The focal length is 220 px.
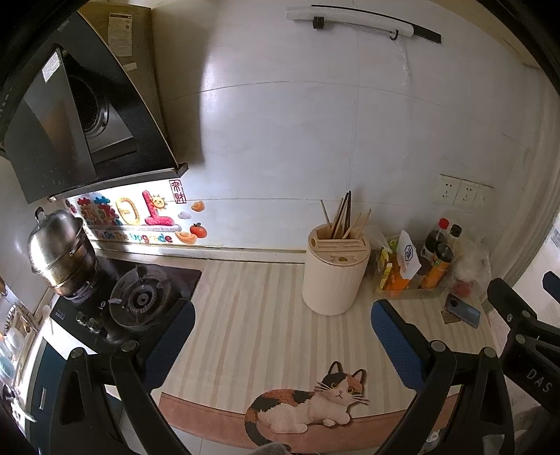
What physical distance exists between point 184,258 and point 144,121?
0.50 m

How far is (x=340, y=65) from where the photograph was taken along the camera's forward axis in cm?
31.5

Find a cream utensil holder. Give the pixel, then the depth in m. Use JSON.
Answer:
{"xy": [335, 275], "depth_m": 0.420}

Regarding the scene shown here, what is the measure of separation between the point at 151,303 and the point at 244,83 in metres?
0.59

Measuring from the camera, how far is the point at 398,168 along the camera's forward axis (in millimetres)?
459

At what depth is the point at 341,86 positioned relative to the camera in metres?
0.35

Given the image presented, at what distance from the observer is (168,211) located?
0.58m

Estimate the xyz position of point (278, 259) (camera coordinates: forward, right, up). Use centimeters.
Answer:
(65.4, -0.4, -7.5)

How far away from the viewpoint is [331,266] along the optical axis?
0.41m

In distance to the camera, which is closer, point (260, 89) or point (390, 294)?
point (260, 89)

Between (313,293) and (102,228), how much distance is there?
0.83 metres

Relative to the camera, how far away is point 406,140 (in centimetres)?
40.4

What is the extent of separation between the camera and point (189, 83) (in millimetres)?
352

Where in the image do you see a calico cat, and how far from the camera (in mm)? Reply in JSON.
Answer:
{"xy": [308, 406], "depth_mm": 328}

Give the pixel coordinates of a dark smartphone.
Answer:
(462, 313)

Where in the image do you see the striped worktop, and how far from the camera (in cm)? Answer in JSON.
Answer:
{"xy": [252, 315], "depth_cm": 52.4}

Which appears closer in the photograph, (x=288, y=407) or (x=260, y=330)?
(x=288, y=407)

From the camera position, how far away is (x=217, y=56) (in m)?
0.31

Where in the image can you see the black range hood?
(70, 123)

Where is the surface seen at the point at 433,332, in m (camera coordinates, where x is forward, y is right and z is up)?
(0.428, 0.415, -0.265)

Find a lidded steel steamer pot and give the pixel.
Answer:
[59, 252]

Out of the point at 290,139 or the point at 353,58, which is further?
the point at 290,139

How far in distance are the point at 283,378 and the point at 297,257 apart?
1.154 ft
